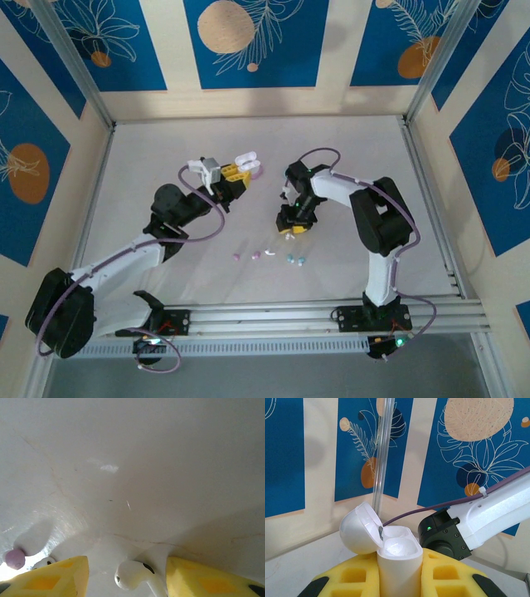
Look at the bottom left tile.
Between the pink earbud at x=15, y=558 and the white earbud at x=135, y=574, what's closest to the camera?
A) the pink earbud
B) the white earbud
B) the white earbud
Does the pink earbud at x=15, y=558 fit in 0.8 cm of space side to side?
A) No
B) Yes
A) No
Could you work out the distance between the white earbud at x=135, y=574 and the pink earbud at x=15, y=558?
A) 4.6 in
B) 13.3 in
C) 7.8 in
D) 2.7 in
A) 4.6 in
